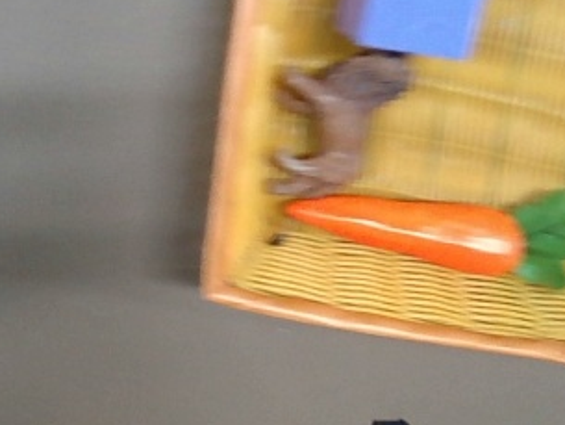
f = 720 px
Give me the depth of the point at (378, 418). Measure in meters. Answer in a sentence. Relative to the camera, the point at (378, 418) sits at a depth of 0.509 m.
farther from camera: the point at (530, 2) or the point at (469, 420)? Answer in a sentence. Comparing the point at (469, 420) and the point at (530, 2), the more distant object is the point at (469, 420).
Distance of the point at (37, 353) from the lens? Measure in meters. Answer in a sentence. The point at (37, 353) lies at roughly 0.468 m from the camera.
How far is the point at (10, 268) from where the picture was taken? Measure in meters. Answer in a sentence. The point at (10, 268) has a depth from the camera of 0.452 m.
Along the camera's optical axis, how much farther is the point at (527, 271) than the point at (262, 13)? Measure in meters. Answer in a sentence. The depth of the point at (527, 271) exceeds that of the point at (262, 13) by 0.089 m.
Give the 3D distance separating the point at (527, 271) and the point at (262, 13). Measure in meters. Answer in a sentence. The 3D distance between the point at (527, 271) and the point at (262, 13) comes to 0.233 m.
